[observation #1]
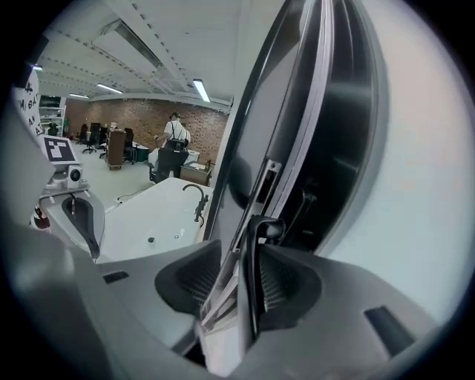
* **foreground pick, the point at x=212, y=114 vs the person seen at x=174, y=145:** The person seen at x=174, y=145.
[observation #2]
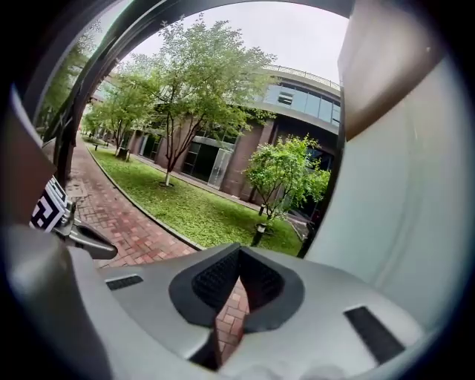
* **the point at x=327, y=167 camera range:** 17.8 feet.
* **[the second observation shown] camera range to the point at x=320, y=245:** 1.2 feet.
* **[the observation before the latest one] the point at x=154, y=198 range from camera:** 3.3 feet.
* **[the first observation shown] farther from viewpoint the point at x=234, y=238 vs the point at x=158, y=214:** The point at x=158, y=214.
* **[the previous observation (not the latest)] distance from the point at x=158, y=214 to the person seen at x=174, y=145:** 3.8 feet.
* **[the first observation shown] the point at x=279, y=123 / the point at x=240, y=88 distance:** 8.9 feet.
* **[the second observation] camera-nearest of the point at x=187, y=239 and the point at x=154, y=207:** The point at x=187, y=239.
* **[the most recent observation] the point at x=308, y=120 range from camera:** 17.3 feet.
